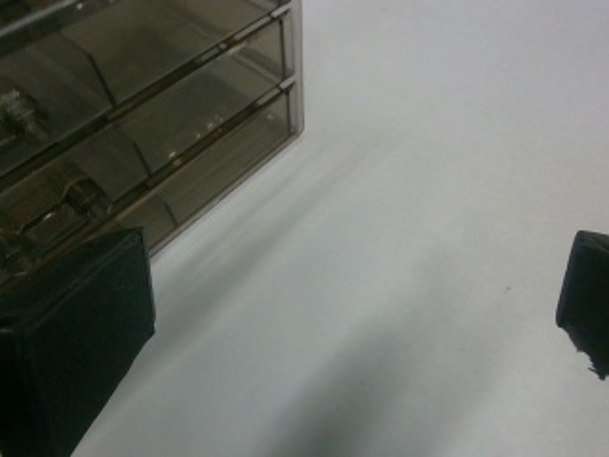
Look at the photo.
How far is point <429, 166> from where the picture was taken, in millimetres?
205 millimetres.

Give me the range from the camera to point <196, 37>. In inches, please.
5.2 inches.

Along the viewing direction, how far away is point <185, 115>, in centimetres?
14.9 centimetres.

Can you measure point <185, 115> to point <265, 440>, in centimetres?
11.8 centimetres.

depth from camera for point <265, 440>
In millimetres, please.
144 millimetres.

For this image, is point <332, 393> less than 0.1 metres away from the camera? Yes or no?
No.

